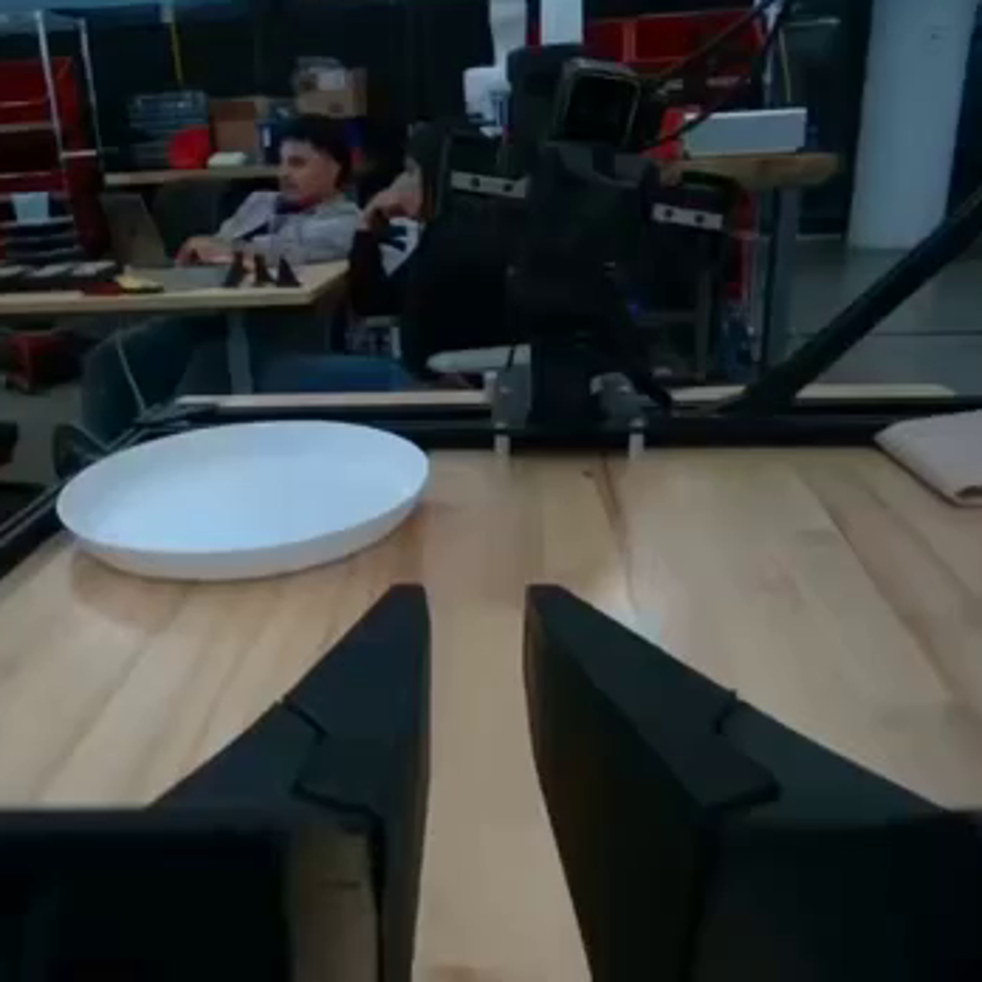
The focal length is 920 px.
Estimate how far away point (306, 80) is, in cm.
444.9
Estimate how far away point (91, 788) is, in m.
0.381
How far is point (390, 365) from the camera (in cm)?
219.0
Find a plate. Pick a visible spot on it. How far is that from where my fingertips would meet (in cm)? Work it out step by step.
Where the fingertips would meet: at (481, 643), depth ≈ 11.0 cm
Plate: at (241, 500), depth ≈ 68.5 cm
Ahead = object depth - fingertip depth = 68.5 - 11.0 = 57.5 cm
Right of the fingertips ≈ -12.6 cm
Down from the fingertips ≈ -0.6 cm
Straight-line distance = √(ahead² + right² + down²) = √(57.5² + (-12.6)² + (-0.6)²) = 58.9 cm
